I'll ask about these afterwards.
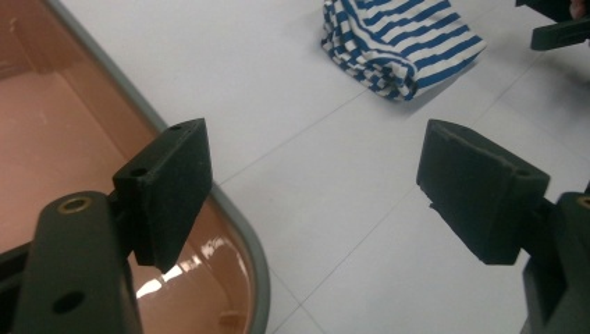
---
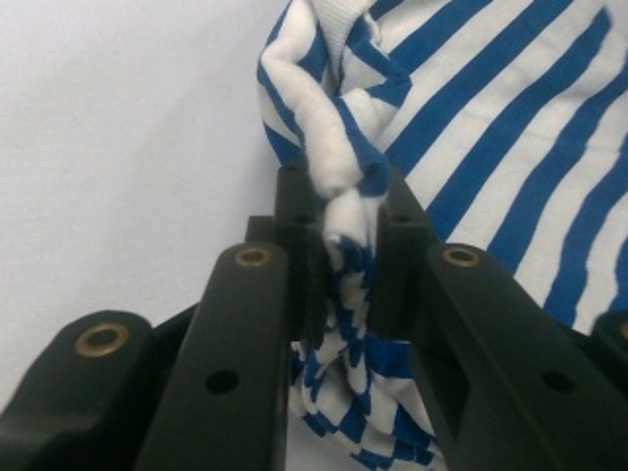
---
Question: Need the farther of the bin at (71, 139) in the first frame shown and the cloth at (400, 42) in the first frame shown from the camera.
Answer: The cloth.

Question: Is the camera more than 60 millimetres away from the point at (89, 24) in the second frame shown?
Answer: Yep.

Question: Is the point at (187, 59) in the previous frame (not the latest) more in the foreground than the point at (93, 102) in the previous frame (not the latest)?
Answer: Nope.

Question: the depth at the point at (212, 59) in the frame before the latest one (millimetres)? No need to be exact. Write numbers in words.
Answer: Two hundred seventy-one millimetres.

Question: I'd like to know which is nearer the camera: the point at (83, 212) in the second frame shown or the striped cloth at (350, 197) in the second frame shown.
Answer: The striped cloth at (350, 197) in the second frame shown.

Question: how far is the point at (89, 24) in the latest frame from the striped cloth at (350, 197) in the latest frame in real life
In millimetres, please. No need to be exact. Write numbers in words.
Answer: One hundred twenty-one millimetres.

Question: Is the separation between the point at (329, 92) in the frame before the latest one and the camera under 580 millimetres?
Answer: Yep.

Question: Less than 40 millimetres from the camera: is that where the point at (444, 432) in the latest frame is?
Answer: Nope.

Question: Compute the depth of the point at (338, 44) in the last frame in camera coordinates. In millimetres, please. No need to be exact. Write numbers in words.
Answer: One hundred ten millimetres.

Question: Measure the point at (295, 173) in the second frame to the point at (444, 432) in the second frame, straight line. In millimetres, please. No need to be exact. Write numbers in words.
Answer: Sixty-three millimetres.

